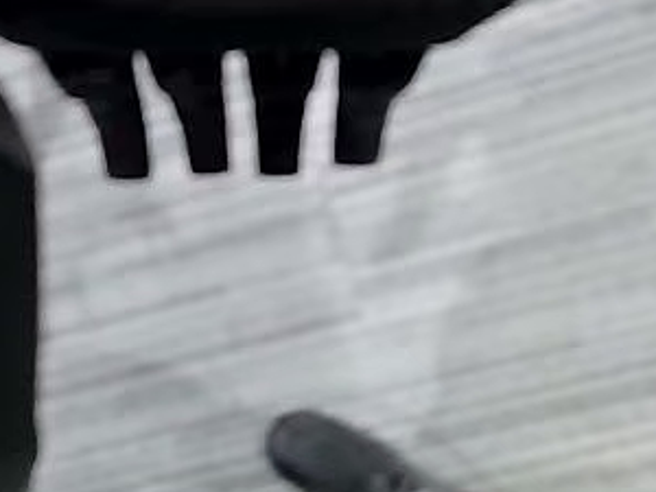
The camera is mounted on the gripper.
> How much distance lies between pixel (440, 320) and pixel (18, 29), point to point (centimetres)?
My estimate is 55.7 centimetres.
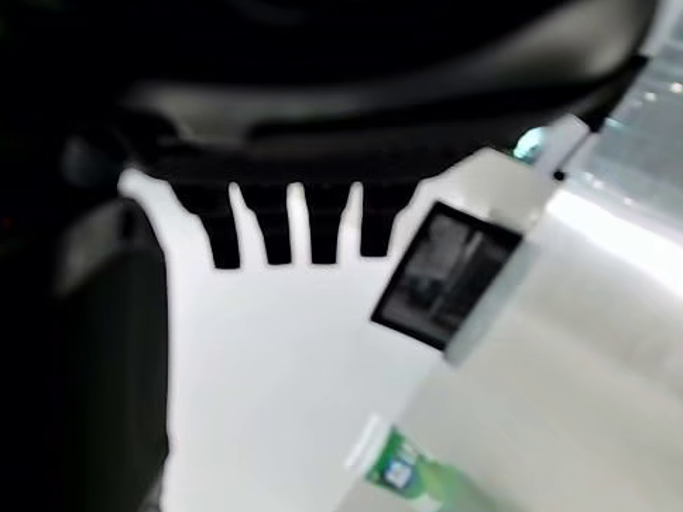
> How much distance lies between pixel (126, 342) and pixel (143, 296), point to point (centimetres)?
My estimate is 0.7 centimetres.
